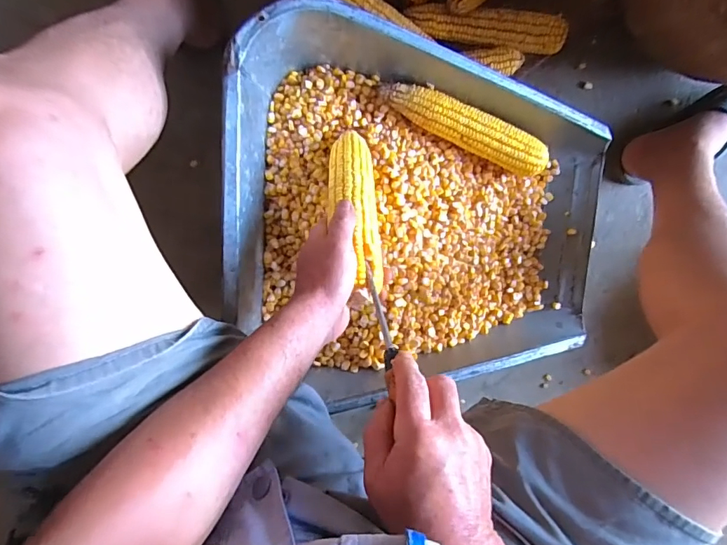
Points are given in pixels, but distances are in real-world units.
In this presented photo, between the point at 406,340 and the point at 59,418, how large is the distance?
360 mm

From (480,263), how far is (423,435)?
0.345m

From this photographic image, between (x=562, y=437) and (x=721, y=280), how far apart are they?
22.4 centimetres

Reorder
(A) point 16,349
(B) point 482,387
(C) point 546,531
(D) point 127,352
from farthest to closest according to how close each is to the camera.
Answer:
(B) point 482,387
(C) point 546,531
(D) point 127,352
(A) point 16,349

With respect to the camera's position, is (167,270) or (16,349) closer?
(16,349)

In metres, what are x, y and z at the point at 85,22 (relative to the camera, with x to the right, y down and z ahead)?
(-0.250, -0.225, 0.413)

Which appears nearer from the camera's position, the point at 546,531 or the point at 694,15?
the point at 546,531

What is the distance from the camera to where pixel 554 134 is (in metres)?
0.603

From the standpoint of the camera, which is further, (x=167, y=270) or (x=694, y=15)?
(x=694, y=15)

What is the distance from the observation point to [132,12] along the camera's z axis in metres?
0.461

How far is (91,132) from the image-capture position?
12.63 inches

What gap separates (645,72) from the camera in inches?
27.30

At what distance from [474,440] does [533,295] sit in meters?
0.376

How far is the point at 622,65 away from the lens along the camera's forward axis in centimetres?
69.1

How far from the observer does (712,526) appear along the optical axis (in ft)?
1.090

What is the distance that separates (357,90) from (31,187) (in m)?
0.365

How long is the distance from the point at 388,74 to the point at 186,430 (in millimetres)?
441

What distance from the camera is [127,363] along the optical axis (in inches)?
12.30

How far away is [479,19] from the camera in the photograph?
2.034 feet

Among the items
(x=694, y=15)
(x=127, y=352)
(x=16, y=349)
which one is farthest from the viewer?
(x=694, y=15)

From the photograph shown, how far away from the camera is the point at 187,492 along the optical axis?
0.277m

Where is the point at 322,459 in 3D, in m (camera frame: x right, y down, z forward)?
(-0.035, 0.162, 0.394)

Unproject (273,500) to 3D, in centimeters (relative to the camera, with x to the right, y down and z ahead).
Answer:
(-6.3, 16.2, 32.4)
